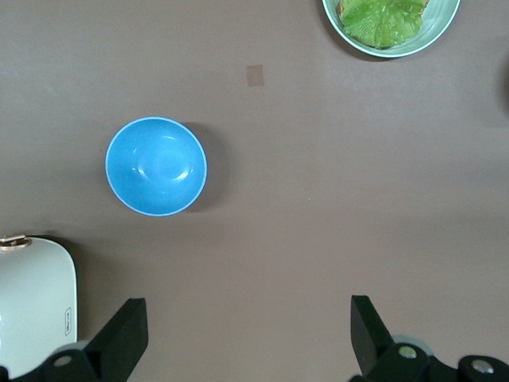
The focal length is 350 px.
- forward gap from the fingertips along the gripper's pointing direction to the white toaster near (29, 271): 26.7 centimeters
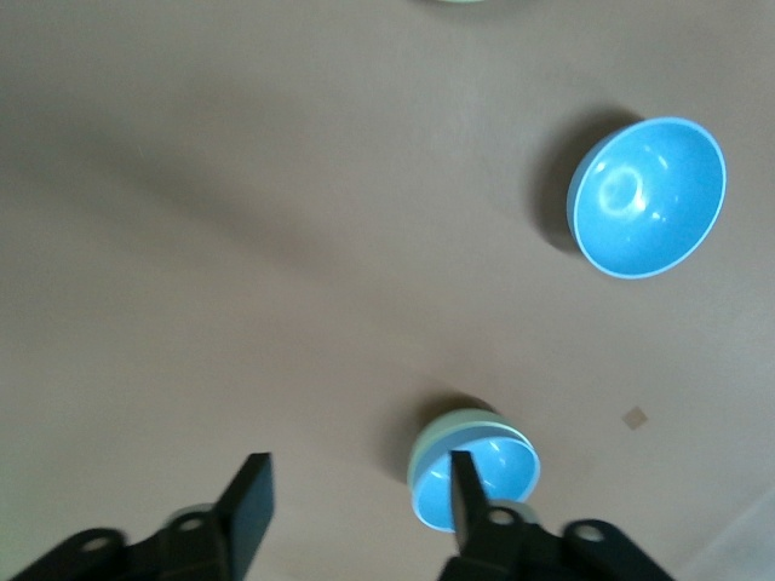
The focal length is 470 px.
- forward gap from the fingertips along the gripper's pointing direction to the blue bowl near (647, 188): 27.2 centimeters
